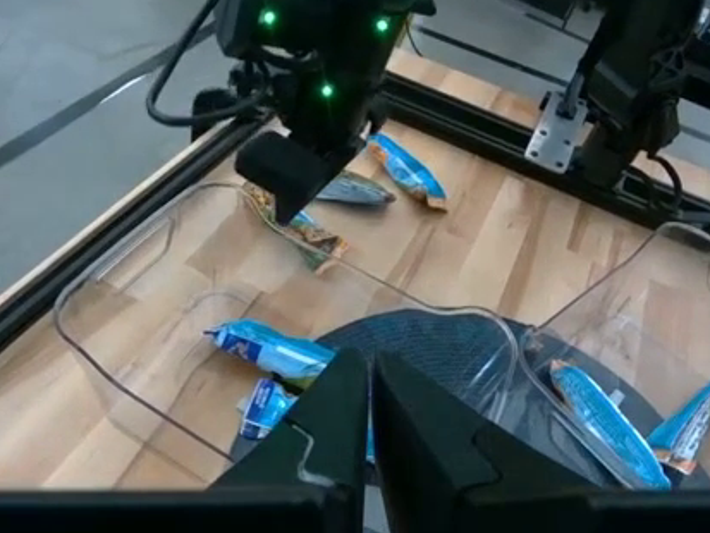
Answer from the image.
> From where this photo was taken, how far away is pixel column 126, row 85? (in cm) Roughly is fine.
208cm
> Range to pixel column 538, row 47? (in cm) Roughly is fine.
295cm
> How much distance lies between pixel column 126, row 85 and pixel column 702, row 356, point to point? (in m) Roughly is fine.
2.11m
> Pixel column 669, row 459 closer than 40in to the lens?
yes
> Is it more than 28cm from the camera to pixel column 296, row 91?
yes
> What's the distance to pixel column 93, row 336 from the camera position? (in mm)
416mm
